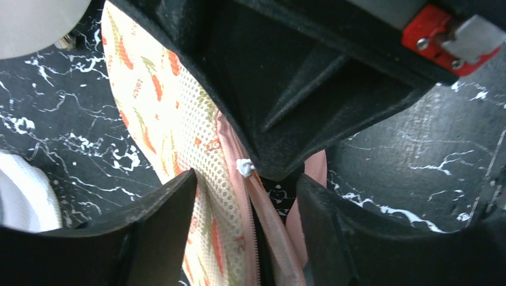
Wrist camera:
fingertip-to-pink strap near (315, 165) distance: 6.3 cm.
